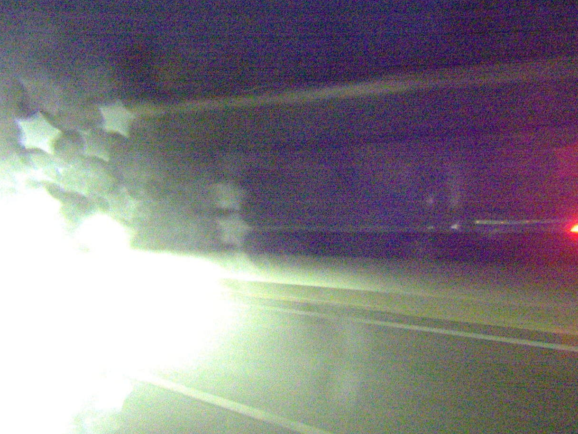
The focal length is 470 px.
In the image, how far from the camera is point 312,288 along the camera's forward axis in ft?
30.9

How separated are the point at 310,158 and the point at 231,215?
7.78 metres

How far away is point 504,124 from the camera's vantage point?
23.8 m

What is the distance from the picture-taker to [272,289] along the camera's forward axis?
9903mm

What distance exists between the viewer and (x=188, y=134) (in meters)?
23.6

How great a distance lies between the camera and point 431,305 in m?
7.95

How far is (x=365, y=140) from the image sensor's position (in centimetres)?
2831

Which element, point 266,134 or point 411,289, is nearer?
point 411,289

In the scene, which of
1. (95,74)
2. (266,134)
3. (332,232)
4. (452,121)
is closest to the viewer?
(95,74)

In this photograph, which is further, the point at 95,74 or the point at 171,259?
the point at 171,259

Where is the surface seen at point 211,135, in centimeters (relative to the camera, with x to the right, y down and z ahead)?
(-388, -391, 2330)

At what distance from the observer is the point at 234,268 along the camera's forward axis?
10.7 m

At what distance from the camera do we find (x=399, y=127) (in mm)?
21613

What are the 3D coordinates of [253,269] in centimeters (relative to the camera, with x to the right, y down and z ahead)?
(-79, 113, 1038)

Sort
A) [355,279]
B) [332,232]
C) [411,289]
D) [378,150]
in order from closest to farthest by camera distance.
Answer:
1. [411,289]
2. [355,279]
3. [332,232]
4. [378,150]

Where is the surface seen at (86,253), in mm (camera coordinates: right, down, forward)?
(-6439, 1126, 14633)

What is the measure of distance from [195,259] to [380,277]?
497 centimetres

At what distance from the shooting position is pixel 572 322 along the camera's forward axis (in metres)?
6.72

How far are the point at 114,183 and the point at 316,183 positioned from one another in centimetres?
2611

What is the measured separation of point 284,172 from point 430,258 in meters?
21.9

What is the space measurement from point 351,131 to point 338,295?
1426 cm

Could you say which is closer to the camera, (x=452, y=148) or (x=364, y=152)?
(x=452, y=148)

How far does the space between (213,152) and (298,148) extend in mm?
5612
